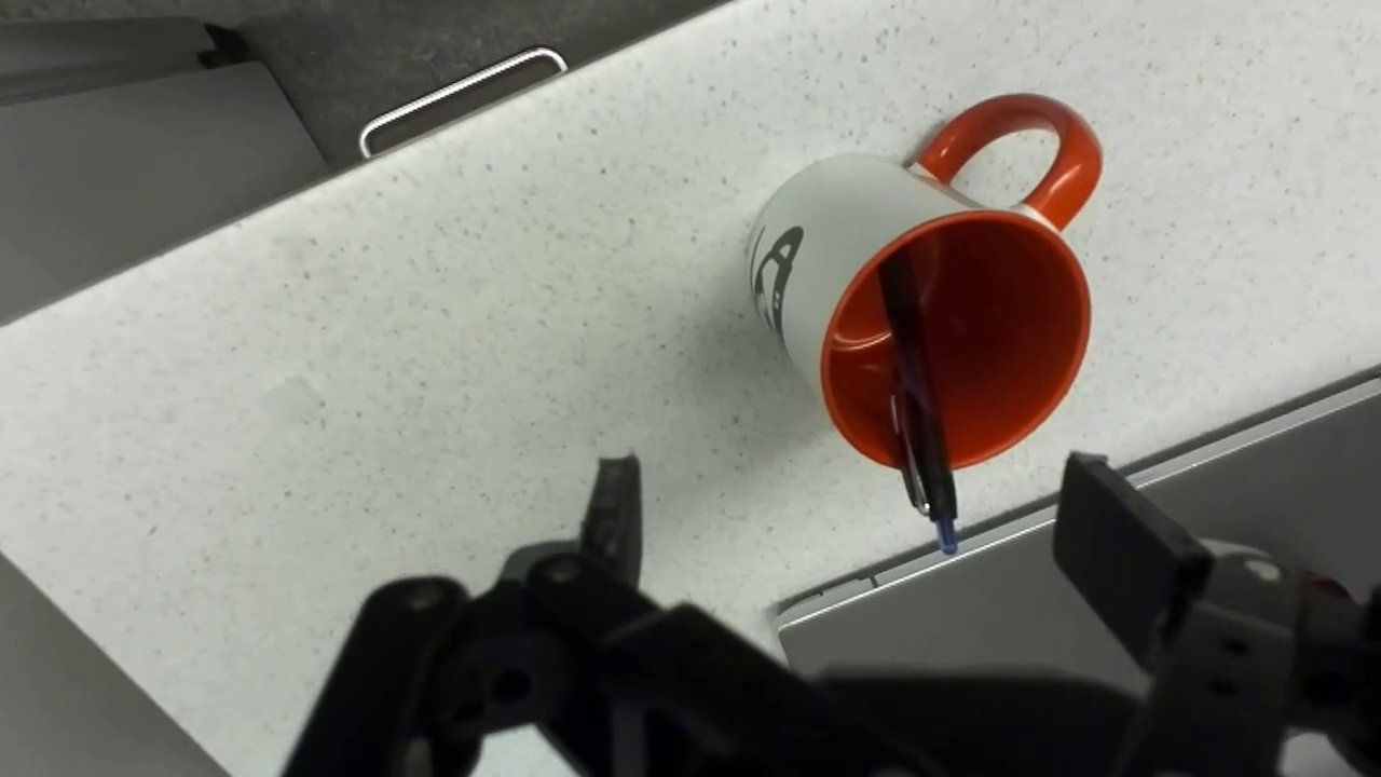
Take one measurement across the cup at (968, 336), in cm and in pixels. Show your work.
True span ≈ 9.7 cm
Edges: (906, 168), (1008, 446)
Apparent span = √((1008 - 906)² + (446 - 168)²) = 296 px
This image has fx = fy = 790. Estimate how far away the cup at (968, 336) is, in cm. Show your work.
Depth = focal length × true span / apparent span = 790 × 9.7 / 296 = 25.9 cm
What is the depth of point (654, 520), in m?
0.36
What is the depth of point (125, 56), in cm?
75.8
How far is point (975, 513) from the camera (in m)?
0.39
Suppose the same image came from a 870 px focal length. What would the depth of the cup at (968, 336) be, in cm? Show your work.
Depth = focal length × true span / apparent span = 870 × 9.7 / 296 = 28.5 cm
